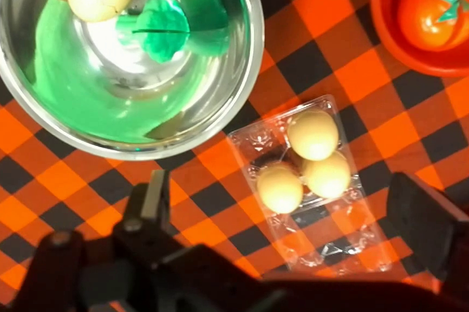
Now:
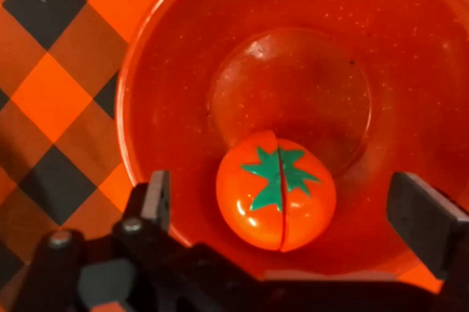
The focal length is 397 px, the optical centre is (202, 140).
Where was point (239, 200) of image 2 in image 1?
[429, 15]
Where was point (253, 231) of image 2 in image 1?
[431, 36]
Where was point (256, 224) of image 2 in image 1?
[437, 31]
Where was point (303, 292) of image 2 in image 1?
on the gripper
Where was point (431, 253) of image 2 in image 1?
on the gripper
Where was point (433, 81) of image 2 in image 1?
out of view
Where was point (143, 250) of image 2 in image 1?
on the gripper
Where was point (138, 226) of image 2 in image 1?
on the gripper
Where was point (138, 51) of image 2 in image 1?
out of view
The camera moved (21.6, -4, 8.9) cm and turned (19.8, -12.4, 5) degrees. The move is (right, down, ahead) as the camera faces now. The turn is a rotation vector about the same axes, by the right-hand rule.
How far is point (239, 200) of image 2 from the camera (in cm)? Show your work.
In image 1: (429, 15)
Lens distortion: small
With the camera's turn undone = (429, 15) rotated by (-19.8, 12.4, -5) degrees = (535, 123)
Parallax in x = 535 − 239 = 296 px
Pixels from centre = 535 − 202 = 333 px
Depth = (focal length × move right − pixels from centre × move ahead) / parallax = (397 × 21.6 − 333 × 8.9) / 296 = (8575.2 − 2963.7) / 296 = 5611.5 / 296 = 19.0 cm
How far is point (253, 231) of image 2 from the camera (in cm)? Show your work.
In image 1: (431, 36)
Lens distortion: small
With the camera's turn undone = (431, 36) rotated by (-19.8, 12.4, -5) degrees = (545, 145)
Parallax in x = 545 − 253 = 292 px
Pixels from centre = 545 − 202 = 343 px
Depth = (focal length × move right − pixels from centre × move ahead) / parallax = (397 × 21.6 − 343 × 8.9) / 292 = (8575.2 − 3052.7) / 292 = 5522.5 / 292 = 18.9 cm
